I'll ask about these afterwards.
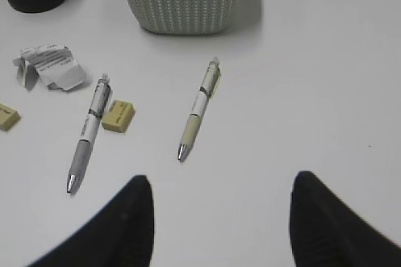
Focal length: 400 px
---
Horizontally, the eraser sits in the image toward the left.
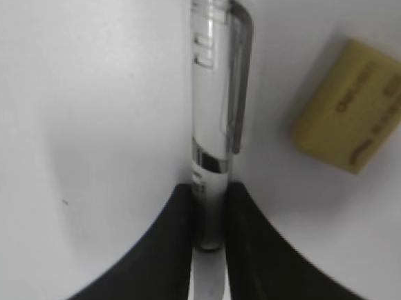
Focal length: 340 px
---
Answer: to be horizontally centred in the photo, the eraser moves left.
